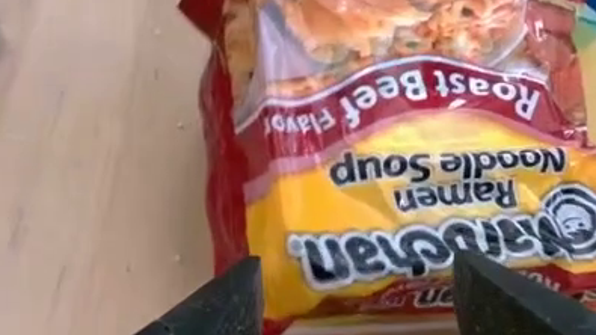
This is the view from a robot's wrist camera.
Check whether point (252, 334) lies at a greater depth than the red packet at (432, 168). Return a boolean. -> false
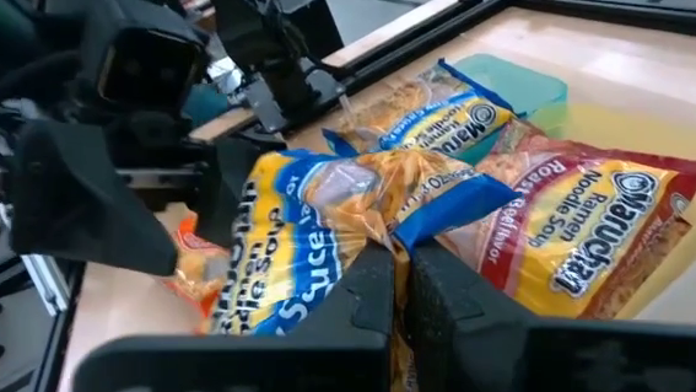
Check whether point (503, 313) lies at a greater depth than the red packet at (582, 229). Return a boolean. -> false
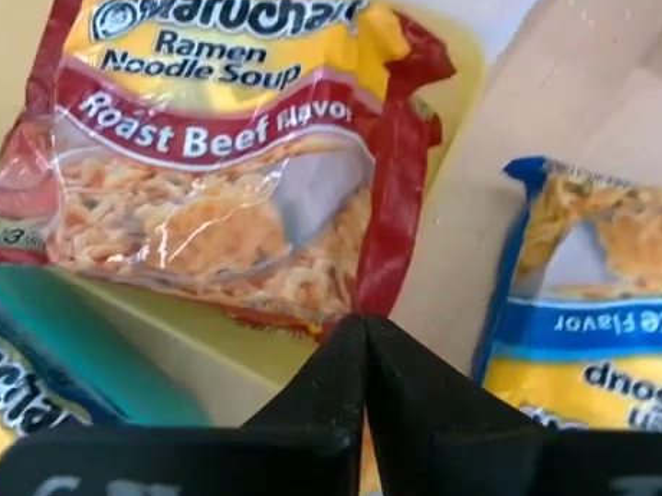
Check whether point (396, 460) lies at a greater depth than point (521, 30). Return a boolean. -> false
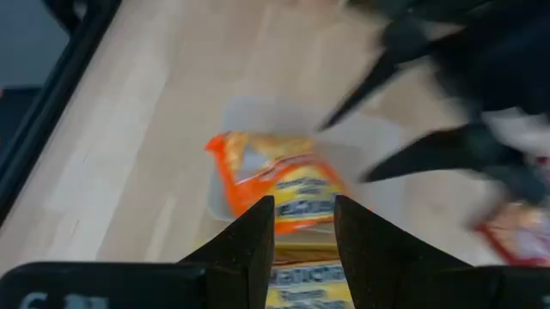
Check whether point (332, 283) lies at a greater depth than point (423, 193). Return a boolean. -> false
